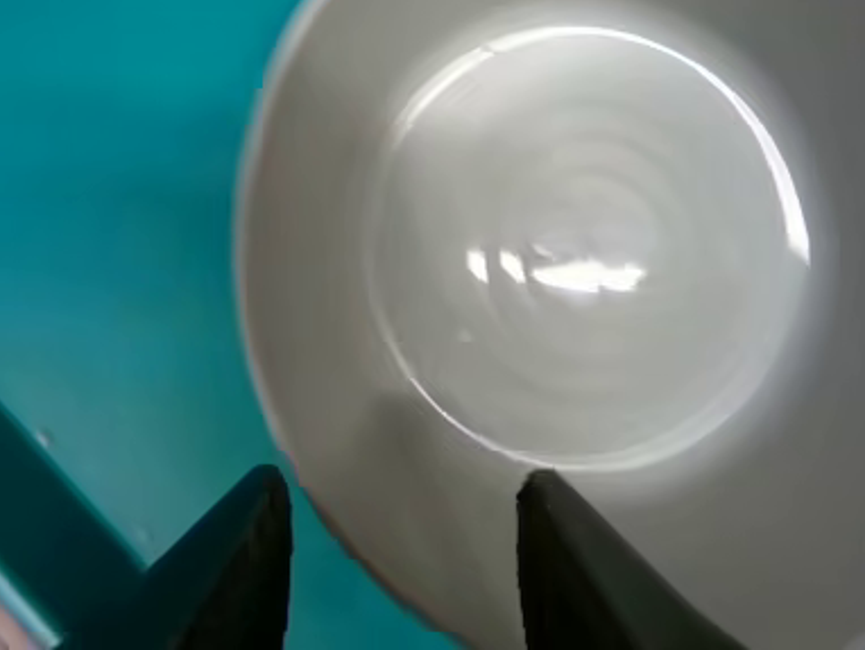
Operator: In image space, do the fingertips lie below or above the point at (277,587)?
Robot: above
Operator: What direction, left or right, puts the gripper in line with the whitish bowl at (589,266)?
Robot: right
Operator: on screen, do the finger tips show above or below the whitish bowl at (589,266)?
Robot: below
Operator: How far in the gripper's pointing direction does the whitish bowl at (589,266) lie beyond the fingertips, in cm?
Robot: 4.5 centimeters
